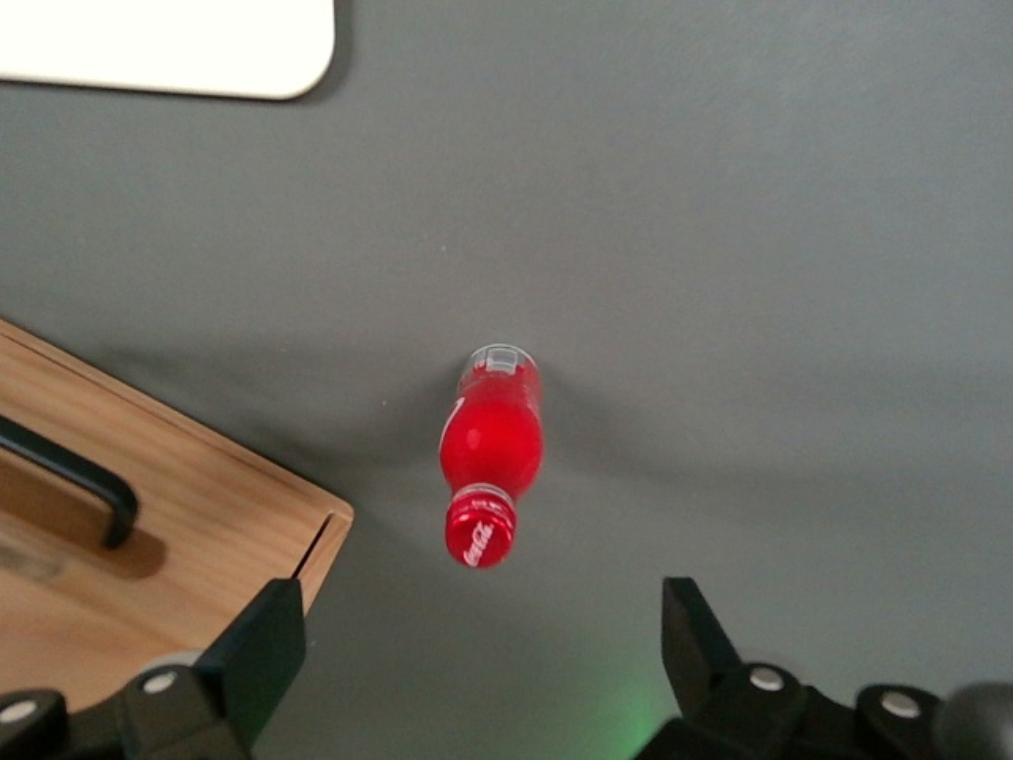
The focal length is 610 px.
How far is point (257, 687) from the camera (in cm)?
11.6
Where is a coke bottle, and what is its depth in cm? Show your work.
Location: (491, 442)
Endpoints: (440, 455), (542, 455)
Apparent span = 542 − 440 = 102 px
Actual span ≈ 4.9 cm
Distance from the camera = focal length × actual span / apparent span = 610 × 4.9 / 102 = 29.3 cm
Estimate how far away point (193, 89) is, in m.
0.342
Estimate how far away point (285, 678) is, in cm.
12.8
